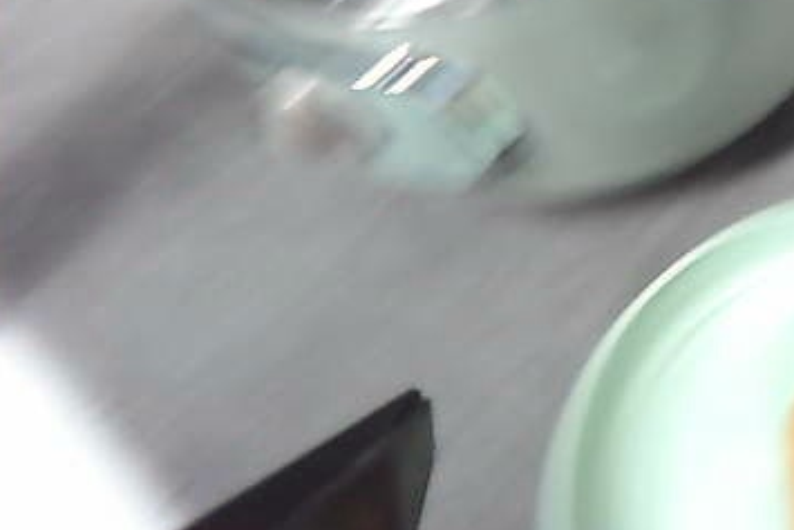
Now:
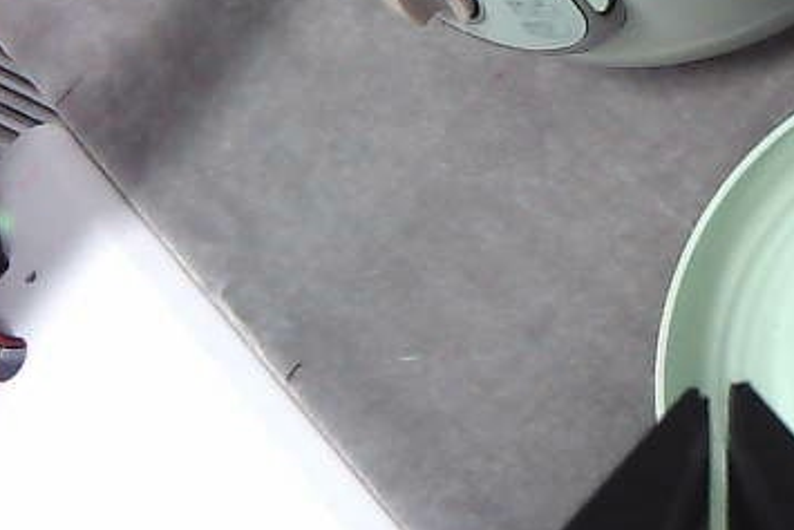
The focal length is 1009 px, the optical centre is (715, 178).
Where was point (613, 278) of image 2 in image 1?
[507, 413]
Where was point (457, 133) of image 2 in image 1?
[350, 262]
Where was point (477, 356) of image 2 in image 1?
hidden
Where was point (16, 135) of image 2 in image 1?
out of view
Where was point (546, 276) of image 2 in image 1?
[437, 410]
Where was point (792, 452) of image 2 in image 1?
on the gripper
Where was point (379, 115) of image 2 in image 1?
[268, 242]
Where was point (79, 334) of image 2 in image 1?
out of view
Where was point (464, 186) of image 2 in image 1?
[354, 317]
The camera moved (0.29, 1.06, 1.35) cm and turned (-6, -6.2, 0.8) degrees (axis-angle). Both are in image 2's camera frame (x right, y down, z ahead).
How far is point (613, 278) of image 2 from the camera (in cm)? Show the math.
Match in image 1: (507, 413)
Lens distortion: small
With the camera's turn undone = (507, 413) rotated by (6, 6.2, -0.8) degrees = (624, 303)
Disparity in y = 303 - 278 = 25 px
Pixels from centre = 303 - 178 = 125 px
Depth = (focal length * move down - pixels from centre * move ahead) / disparity = (1009 * 1.06 - 125 * 1.35) / 25 = (1069.54 - 168.75) / 25 = 900.79 / 25 = 36.0 cm
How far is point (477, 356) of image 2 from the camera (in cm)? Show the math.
Match in image 1: hidden, so can't triangulate
Estimated depth: about 37.0 cm
